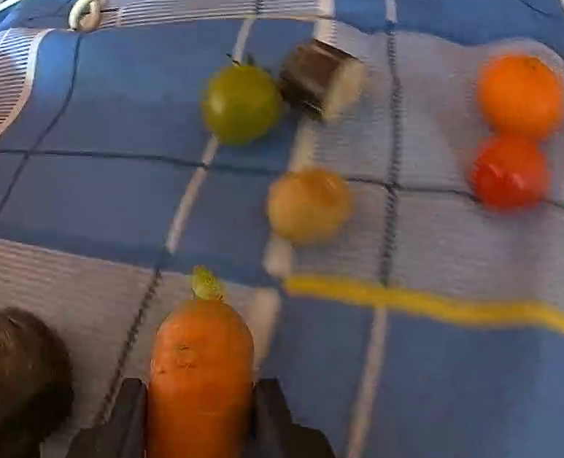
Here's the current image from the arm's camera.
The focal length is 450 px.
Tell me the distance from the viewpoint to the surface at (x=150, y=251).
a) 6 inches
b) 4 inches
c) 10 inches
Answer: a)
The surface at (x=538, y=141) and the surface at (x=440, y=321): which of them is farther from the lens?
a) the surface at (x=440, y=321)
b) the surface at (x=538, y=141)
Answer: b)
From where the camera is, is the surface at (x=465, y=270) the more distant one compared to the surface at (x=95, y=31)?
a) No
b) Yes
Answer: a)
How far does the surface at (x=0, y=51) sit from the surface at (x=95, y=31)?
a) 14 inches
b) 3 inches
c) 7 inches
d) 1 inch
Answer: b)
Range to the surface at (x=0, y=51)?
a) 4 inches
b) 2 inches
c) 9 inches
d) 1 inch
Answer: c)
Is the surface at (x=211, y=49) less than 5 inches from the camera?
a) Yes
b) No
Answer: b)
